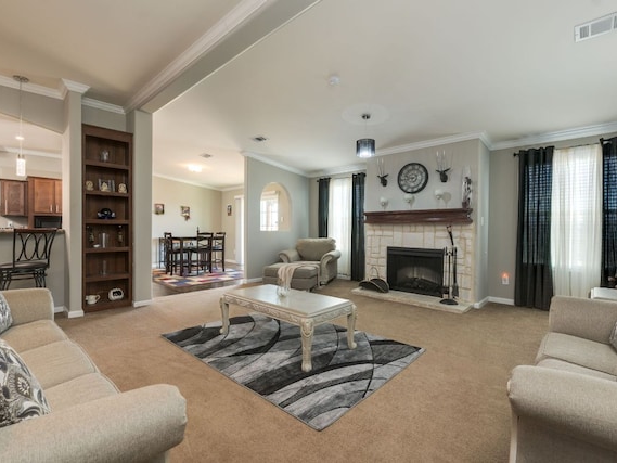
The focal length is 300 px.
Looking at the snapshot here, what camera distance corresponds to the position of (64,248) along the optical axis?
3.88 m

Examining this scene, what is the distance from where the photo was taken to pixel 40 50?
2.90m

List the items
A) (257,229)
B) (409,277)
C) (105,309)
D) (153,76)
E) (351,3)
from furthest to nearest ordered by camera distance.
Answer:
(257,229) → (409,277) → (105,309) → (153,76) → (351,3)

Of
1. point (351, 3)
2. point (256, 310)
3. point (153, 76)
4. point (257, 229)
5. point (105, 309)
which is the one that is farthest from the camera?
point (257, 229)

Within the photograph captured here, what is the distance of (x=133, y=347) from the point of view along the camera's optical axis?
2801 mm

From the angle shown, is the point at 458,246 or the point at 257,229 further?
the point at 257,229

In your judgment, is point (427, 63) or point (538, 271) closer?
point (427, 63)

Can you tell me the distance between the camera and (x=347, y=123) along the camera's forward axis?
4.27 metres

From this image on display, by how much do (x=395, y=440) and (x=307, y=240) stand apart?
489 centimetres

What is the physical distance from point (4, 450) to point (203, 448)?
1.11 meters

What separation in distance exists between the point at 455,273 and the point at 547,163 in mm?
2031

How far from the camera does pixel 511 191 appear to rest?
473cm

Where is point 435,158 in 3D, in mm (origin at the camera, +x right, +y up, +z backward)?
(2032, 1165, -4839)

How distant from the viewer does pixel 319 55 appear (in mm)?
2733

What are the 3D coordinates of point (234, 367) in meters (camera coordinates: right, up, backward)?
(-0.60, -1.10, -2.44)

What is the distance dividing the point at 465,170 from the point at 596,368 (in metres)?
3.49

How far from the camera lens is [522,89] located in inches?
125

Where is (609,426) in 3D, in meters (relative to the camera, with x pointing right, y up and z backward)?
(0.87, -0.56, -0.88)

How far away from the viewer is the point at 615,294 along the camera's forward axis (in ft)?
8.53

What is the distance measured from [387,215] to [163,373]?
13.2 feet

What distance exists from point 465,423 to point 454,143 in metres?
3.99

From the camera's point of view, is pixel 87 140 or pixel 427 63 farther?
pixel 87 140

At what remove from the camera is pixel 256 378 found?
225cm
